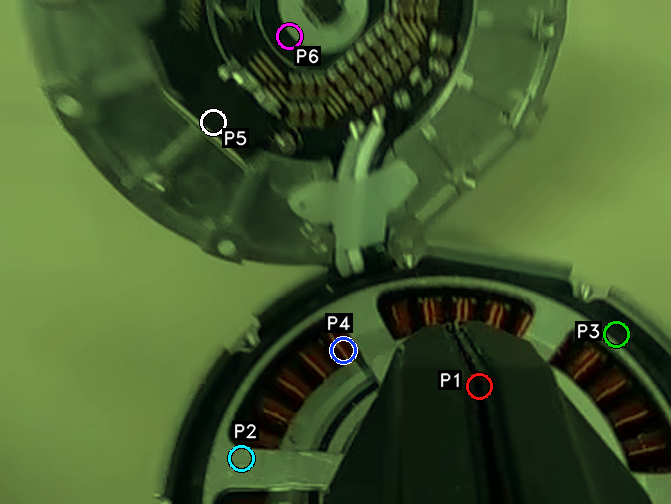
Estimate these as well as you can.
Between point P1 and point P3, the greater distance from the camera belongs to point P3.
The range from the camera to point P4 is 115 mm.
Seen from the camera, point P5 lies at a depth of 121 mm.
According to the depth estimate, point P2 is 114 mm from the camera.
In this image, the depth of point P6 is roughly 118 mm.
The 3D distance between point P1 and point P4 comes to 44 mm.
